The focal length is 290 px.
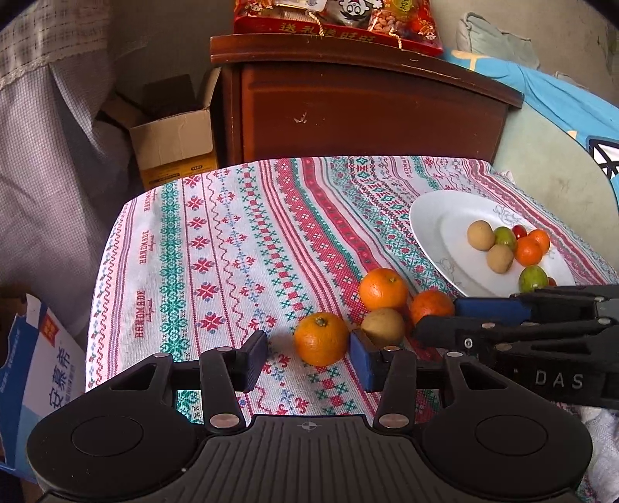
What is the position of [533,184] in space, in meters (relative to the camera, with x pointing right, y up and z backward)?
(0.388, 0.145, -0.376)

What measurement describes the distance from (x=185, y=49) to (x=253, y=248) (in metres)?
0.581

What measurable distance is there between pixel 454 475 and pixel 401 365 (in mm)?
52

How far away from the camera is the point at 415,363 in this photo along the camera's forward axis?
3.60 inches

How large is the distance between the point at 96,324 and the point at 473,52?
844 millimetres

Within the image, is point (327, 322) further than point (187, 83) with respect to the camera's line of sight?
No

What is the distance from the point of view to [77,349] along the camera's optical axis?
324 millimetres

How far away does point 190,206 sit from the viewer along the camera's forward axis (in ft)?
0.866

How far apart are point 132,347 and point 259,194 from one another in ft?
0.624

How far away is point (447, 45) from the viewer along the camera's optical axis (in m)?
0.527

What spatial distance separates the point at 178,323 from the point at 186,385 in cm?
9.4

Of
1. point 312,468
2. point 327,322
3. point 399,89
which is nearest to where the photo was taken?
point 312,468

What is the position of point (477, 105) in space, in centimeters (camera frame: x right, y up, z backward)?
(25.7, 25.0, -33.9)

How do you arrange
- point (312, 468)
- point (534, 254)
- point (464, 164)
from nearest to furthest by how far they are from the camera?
point (312, 468) < point (534, 254) < point (464, 164)

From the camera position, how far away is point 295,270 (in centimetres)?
21.7

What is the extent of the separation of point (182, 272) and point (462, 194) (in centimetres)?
31.7

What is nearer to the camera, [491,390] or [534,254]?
[491,390]

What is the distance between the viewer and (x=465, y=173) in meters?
0.388

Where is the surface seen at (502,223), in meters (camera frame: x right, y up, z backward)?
(0.231, 0.053, -0.289)

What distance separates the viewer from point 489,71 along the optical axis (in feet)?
1.243

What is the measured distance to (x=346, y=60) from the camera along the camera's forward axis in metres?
0.244

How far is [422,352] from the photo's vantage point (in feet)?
0.548

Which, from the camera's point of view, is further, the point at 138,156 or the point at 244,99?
the point at 138,156
